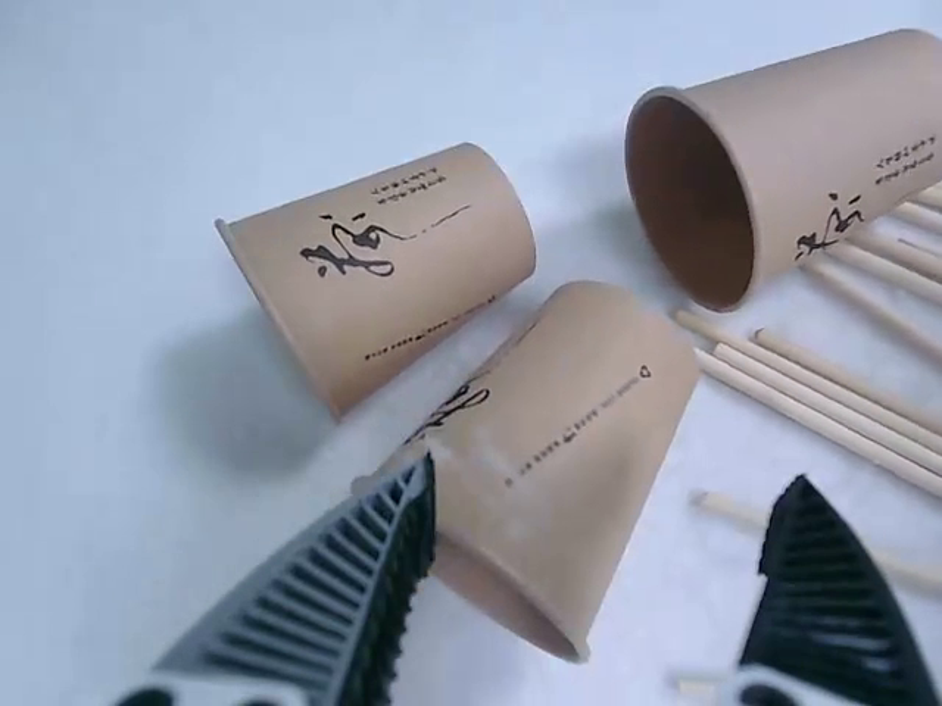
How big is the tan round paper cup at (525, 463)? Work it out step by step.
True size ≈ 9.8 cm
Opposite edges: (471, 601), (596, 282)
Size in pixels = √((596 - 471)² + (601 - 282)²) = 343 px
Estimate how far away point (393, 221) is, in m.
0.20
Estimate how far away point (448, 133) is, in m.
0.29
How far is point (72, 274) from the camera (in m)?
0.29
